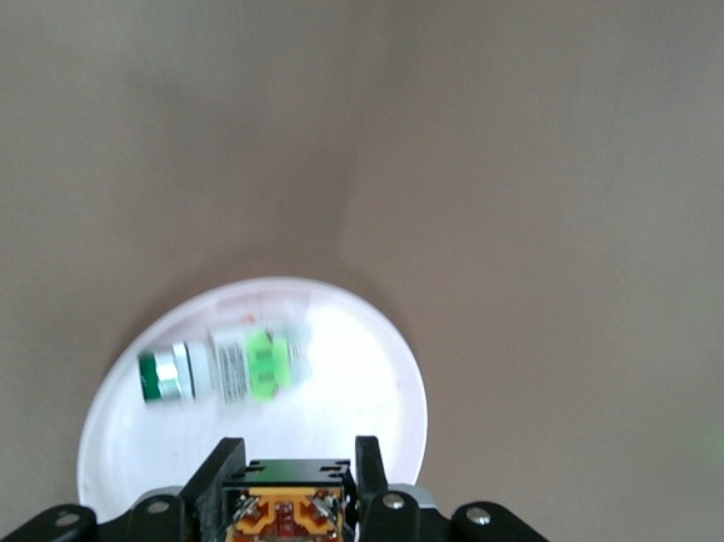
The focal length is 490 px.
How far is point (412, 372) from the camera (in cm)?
28.2
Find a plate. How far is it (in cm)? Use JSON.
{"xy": [364, 387], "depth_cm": 28.3}
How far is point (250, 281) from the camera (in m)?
0.25
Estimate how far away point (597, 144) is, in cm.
32.4
